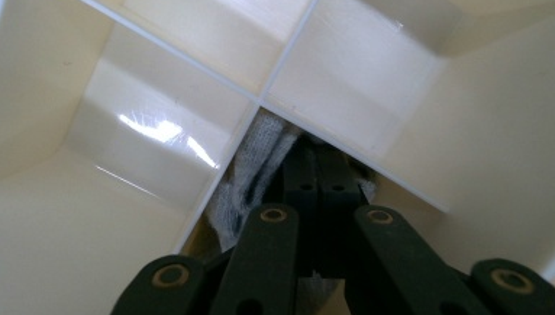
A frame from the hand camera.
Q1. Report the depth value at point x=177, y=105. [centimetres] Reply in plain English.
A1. Its depth is about 12.1 centimetres.

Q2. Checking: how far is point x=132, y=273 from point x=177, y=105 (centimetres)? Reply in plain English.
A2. Just about 6.1 centimetres.

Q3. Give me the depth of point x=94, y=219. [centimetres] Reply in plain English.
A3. Maybe 10.6 centimetres.

